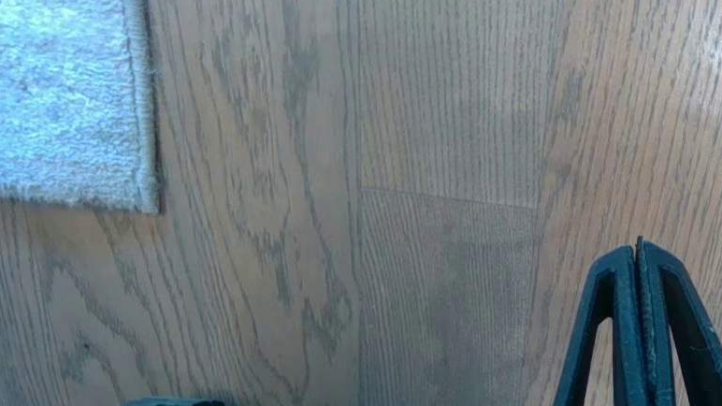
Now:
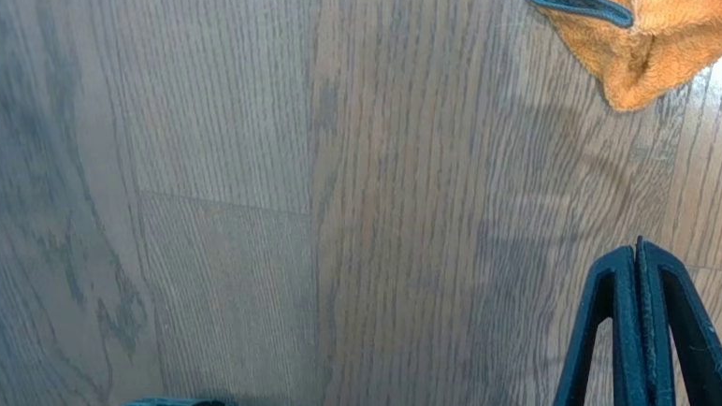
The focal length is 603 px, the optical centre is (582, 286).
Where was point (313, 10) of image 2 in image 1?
out of view
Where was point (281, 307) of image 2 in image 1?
[497, 304]
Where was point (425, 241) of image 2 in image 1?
[655, 235]
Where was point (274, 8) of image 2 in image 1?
out of view
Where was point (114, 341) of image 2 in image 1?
[318, 341]
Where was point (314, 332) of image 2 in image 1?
[528, 329]
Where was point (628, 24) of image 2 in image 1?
out of view
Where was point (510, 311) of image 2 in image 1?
out of view
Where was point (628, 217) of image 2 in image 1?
out of view
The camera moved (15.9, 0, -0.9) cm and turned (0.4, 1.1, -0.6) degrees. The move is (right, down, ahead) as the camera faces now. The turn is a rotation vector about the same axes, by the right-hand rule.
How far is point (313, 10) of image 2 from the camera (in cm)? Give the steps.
Same point in image 1: out of view, so can't triangulate
Depth by eye ≈ 38.7 cm
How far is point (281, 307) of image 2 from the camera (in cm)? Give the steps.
Same point in image 1: (497, 304)
Lens distortion: small
With the camera's turn undone = (497, 304) rotated by (-0.4, -1.1, 0.6) degrees = (485, 307)
Shift in x = 485 − 281 = 204 px
Pixels from centre = 485 − 582 = -97 px
Depth = (focal length × move right − pixels from centre × move ahead) / shift = (603 × 15.9 − (-97) × (-0.9)) / 204 = (9587.7 − 87.3) / 204 = 9500.4 / 204 = 46.6 cm
